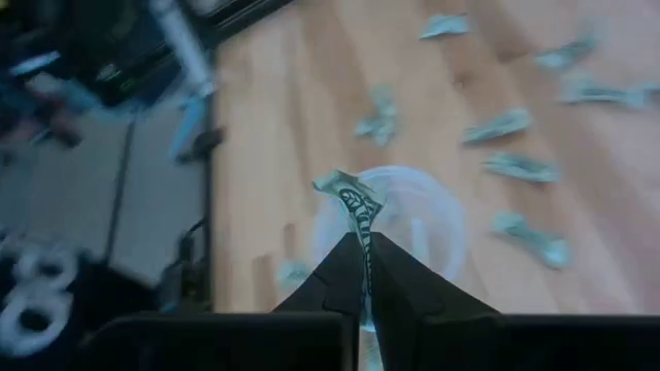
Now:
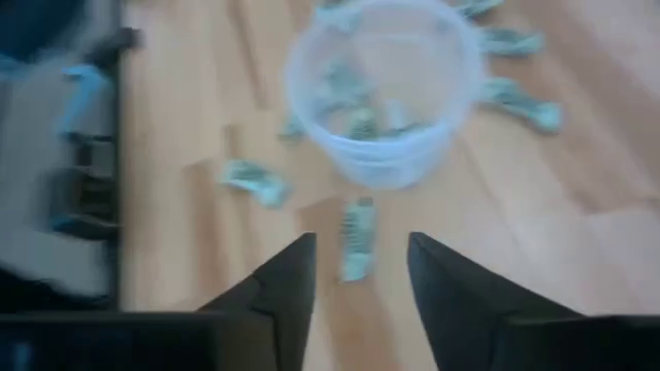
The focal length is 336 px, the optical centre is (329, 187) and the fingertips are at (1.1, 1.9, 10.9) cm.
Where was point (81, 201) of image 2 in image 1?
[183, 291]
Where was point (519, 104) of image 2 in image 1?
[528, 238]
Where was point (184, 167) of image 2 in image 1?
[254, 258]
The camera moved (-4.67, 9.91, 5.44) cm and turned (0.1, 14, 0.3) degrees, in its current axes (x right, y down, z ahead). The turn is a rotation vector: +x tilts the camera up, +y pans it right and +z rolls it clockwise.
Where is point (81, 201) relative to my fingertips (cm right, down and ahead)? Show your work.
In image 1: (183, 291)
Lens distortion: small
With the camera's turn undone = (183, 291) rotated by (-0.1, -14, -0.3) degrees = (72, 309)
Parallax in y = 309 − 201 = 108 px
Pixels from centre = 309 − 187 = 122 px
Depth = (focal length × move down − pixels from centre × move ahead) / parallax = (336 × 9.91 − 122 × 5.44) / 108 = (3329.76 − 663.68) / 108 = 2666.08 / 108 = 24.7 cm
Right of the camera ≈ -18.5 cm
Down from the camera ≈ 1.0 cm
From the fingertips = (right, down, depth) − fingertips = (-18.5, 1.0, 24.7) − (1.1, 1.9, 10.9) = (-19.6, -0.9, 13.8) cm
Between the fingers? no
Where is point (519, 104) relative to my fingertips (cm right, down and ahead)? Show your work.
In image 1: (528, 238)
Lens distortion: small
With the camera's turn undone = (528, 238) rotated by (-0.1, -14, -0.3) degrees = (430, 233)
Parallax in y = 233 − 104 = 129 px
Pixels from centre = 233 − 187 = 46 px
Depth = (focal length × move down − pixels from centre × move ahead) / parallax = (336 × 9.91 − 46 × 5.44) / 129 = (3329.76 − 250.24) / 129 = 3079.52 / 129 = 23.9 cm
Right of the camera = (x − centre x) × depth / focal length = (519 − 329) × 23.9 / 336 = 13.5 cm
Down from the camera = (y − centre y) × depth / focal length = (104 − 187) × 23.9 / 336 = -5.9 cm
From the fingertips = (right, down, depth) − fingertips = (13.5, -5.9, 23.9) − (1.1, 1.9, 10.9) = (12.4, -7.8, 13.0) cm
Between the fingers? no
